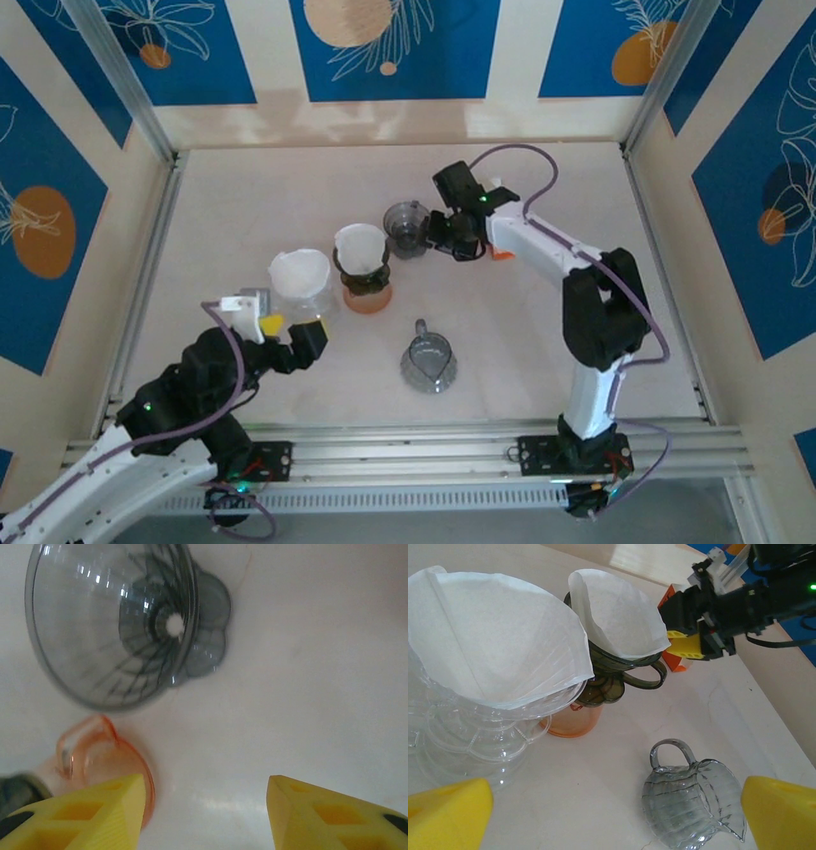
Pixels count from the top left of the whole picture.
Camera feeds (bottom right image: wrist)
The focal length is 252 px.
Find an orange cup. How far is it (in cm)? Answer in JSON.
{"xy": [572, 726], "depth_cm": 33.8}
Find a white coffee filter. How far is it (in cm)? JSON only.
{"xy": [491, 640], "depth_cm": 17.7}
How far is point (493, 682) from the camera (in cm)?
19.1
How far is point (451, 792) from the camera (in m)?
0.079
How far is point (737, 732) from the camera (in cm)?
53.9
